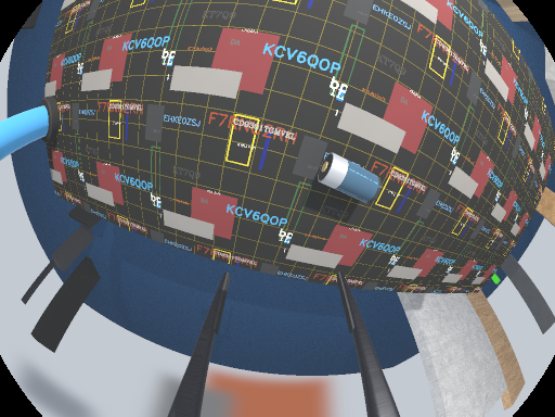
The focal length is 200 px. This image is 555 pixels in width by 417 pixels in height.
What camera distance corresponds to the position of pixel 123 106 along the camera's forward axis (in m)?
0.170

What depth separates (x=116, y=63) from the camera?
0.453ft

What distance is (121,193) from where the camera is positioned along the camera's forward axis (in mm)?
234

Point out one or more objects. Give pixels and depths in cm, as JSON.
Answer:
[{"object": "battery", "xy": [349, 178], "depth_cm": 17.7}]

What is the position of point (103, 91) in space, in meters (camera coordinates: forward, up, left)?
(0.155, 0.159, 0.237)

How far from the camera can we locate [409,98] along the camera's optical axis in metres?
0.157

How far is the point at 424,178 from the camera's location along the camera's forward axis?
0.202 m

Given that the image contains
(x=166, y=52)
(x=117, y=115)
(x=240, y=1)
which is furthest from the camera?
(x=117, y=115)

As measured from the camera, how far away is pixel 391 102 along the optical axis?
0.163m

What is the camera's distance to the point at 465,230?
0.240 m

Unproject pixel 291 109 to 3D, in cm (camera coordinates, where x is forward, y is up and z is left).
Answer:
(17.7, 9.9, -1.3)

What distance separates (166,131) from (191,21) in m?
0.133

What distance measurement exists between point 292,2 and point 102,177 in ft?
1.143

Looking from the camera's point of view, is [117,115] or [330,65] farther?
[117,115]

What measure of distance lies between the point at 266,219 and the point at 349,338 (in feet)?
8.541

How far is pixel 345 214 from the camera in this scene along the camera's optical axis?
0.234 metres

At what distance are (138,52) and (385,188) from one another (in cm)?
34.7

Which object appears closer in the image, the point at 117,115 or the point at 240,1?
the point at 240,1
